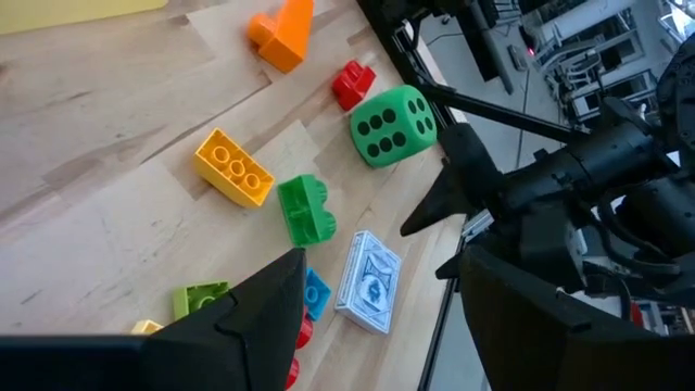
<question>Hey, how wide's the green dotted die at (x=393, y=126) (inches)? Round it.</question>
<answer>4 inches</answer>
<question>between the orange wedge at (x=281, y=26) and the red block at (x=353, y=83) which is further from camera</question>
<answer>the red block</answer>
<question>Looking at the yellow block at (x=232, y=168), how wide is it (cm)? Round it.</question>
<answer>4 centimeters</answer>
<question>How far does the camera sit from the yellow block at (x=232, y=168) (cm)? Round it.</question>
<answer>28 centimeters</answer>
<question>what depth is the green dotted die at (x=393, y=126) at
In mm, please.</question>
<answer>404 millimeters</answer>
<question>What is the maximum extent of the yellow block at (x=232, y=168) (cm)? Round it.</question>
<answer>7 centimeters</answer>
